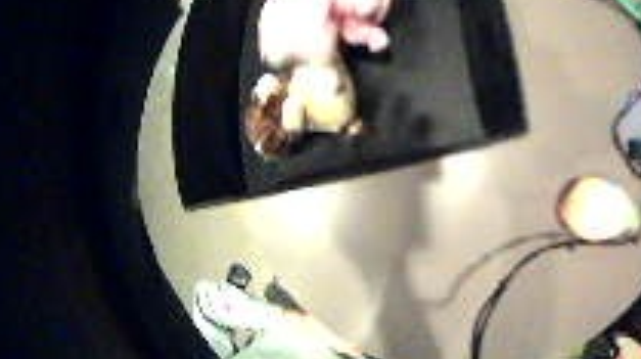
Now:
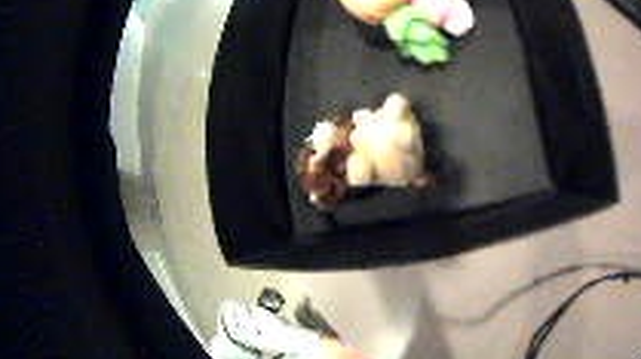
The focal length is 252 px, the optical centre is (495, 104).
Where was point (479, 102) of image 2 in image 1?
[413, 55]
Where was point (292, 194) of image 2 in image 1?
[243, 149]
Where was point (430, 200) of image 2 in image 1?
[365, 149]
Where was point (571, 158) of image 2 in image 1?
[494, 101]
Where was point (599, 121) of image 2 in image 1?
[511, 58]
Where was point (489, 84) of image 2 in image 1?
[422, 38]
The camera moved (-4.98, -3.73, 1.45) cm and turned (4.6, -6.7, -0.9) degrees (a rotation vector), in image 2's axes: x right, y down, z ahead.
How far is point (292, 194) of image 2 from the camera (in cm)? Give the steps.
In image 1: (243, 149)
Lens distortion: too large to triangulate
Depth ~ 23.6 cm
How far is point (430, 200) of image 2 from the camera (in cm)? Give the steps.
In image 1: (365, 149)
Lens distortion: too large to triangulate
Depth ~ 27.3 cm
